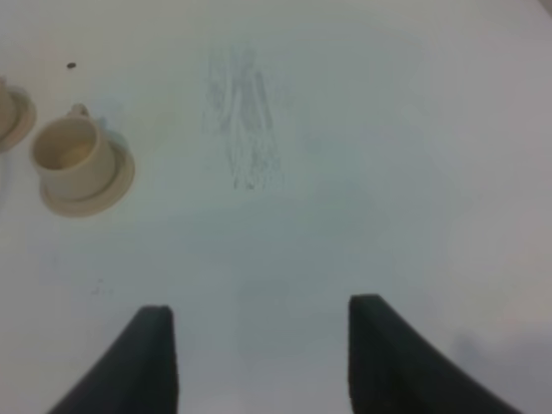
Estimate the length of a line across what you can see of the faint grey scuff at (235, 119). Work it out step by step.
Real span ≈ 5.8 cm
Edge pixels: (203, 125), (270, 113)
Span in the image = sqrt((270 - 203)^2 + (125 - 113)^2) = 68 px
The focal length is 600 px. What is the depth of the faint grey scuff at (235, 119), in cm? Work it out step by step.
Distance = focal length * real span / span in the image = 600 * 5.8 / 68 = 51.2 cm
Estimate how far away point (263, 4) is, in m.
0.61
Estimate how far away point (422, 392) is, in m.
0.08
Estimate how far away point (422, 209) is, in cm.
43.0
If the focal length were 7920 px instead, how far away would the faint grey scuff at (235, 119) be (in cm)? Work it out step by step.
Distance = focal length * real span / span in the image = 7920 * 5.8 / 68 = 675.5 cm
